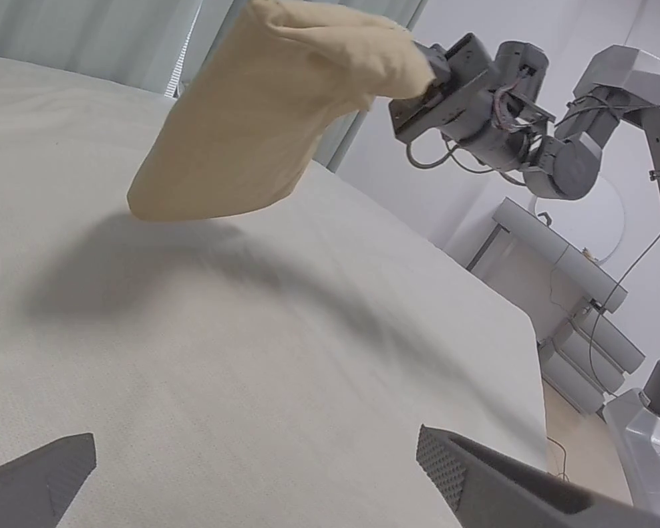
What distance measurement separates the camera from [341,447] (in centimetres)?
25.0

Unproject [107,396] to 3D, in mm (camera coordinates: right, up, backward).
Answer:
(-129, -81, -170)

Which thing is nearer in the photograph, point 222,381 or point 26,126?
point 222,381

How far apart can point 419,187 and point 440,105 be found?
6.777 ft

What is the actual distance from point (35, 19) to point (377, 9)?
1653mm

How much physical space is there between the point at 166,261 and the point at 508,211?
243.7cm

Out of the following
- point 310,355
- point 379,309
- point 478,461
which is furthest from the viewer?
point 379,309

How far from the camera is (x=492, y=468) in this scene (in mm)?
74

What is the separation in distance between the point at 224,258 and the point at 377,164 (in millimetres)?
2068

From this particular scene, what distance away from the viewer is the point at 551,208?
92.29 inches

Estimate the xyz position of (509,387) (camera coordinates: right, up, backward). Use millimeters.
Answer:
(298, -196, -533)

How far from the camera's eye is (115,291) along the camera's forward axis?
0.784 feet

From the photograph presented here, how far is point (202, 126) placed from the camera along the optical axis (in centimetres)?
19.0

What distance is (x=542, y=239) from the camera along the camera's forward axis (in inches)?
85.99

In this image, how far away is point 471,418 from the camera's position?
1.277 feet

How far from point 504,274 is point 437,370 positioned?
2.380 metres

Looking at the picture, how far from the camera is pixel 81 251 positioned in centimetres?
24.7

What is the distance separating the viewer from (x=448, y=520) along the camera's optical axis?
0.790 ft

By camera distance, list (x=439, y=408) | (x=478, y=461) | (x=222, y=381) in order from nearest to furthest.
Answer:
(x=478, y=461) → (x=222, y=381) → (x=439, y=408)

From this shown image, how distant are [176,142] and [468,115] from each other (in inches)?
10.67

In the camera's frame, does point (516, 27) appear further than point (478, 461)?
Yes

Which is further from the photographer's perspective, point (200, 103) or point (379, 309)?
point (379, 309)

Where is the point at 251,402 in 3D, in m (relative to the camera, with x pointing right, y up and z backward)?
(-0.054, -0.101, -0.237)
